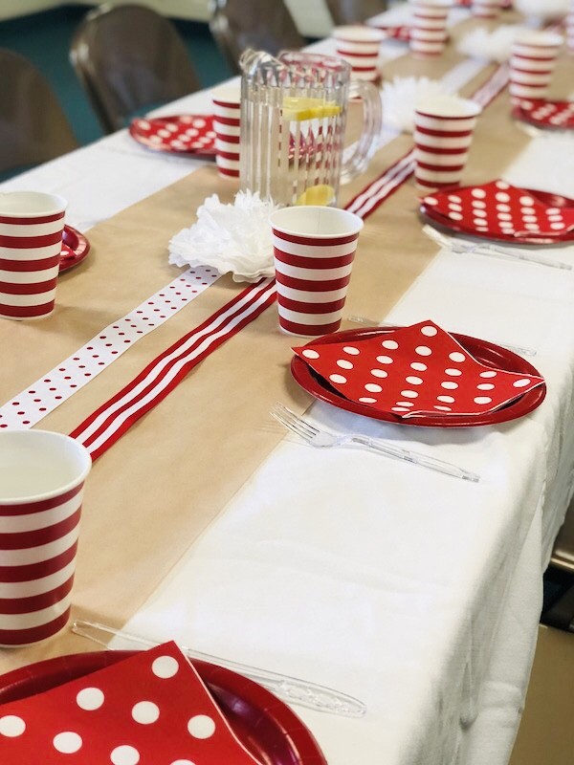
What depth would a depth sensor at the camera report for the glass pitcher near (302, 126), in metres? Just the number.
1.58
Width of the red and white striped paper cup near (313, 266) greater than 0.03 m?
yes
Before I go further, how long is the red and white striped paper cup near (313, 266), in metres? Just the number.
0.11
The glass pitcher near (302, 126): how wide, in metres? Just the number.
0.16
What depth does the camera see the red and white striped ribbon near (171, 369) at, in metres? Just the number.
1.28
